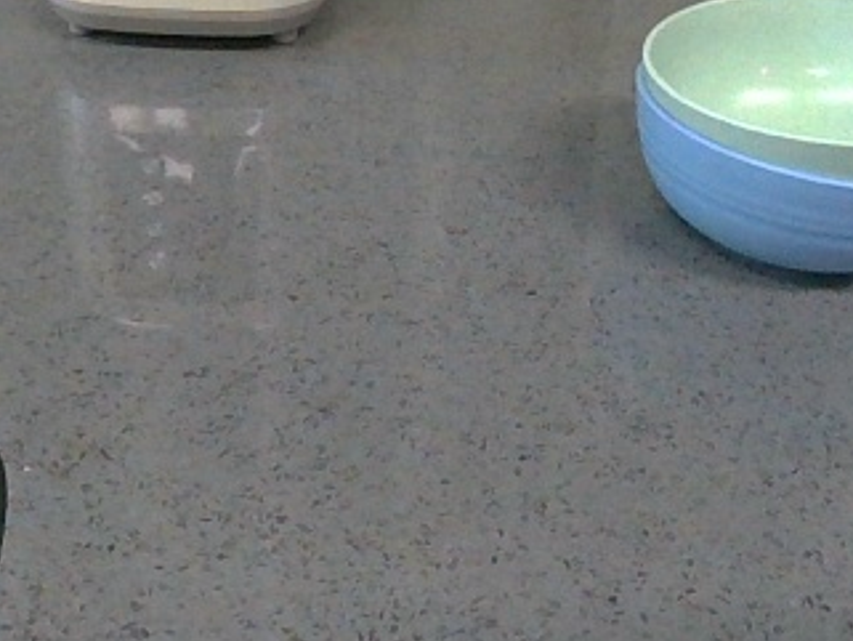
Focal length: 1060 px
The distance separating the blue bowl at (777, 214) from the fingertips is 12 inches.
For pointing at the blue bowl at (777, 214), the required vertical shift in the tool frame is down.
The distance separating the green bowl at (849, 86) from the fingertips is 16 inches.
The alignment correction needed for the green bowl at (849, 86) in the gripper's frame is 8 inches to the right and 4 inches down.
